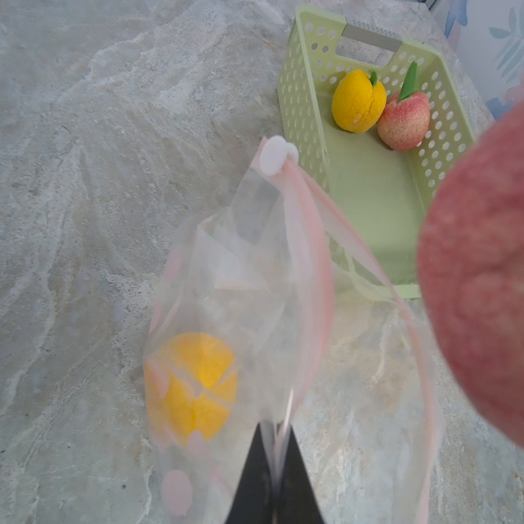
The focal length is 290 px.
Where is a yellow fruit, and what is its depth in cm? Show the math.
Location: (358, 104)
Endpoints: (336, 90), (382, 111)
Size in the image = √((382 − 336)² + (111 − 90)²) = 51 px
Physical size ≈ 6.1 cm
Distance from the camera = focal length × physical size / size in the image = 290 × 6.1 / 51 = 34.7 cm
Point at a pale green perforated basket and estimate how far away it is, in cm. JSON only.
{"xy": [381, 184], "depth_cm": 38.4}
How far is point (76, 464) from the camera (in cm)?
20.0
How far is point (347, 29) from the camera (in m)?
0.327
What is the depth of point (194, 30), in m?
0.354
